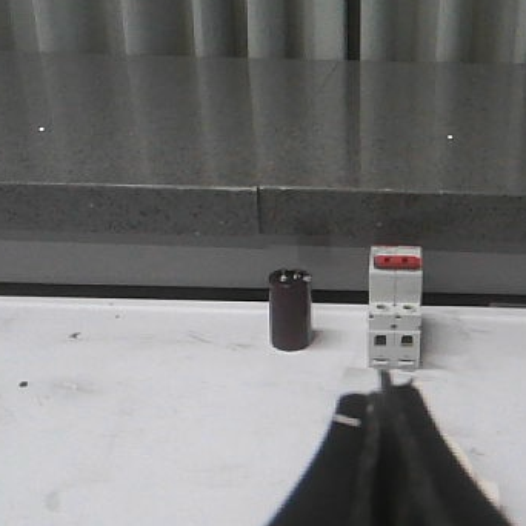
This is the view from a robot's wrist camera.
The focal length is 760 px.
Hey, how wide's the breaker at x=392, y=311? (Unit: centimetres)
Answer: Just about 3.4 cm.
